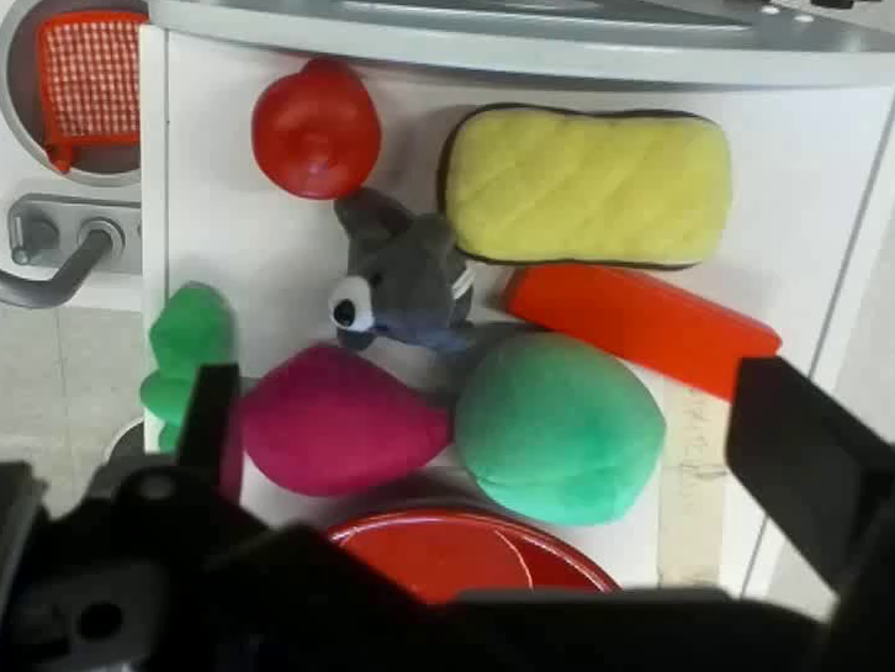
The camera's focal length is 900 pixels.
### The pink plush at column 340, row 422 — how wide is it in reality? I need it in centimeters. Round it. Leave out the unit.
6

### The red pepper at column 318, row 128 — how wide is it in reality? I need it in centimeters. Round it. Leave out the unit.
4

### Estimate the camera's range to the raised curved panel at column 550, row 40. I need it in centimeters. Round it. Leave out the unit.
26

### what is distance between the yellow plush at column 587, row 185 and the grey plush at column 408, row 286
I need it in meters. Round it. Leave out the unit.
0.06

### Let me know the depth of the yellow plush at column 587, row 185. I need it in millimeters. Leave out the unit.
264

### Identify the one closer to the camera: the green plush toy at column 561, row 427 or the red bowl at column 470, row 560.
green plush toy

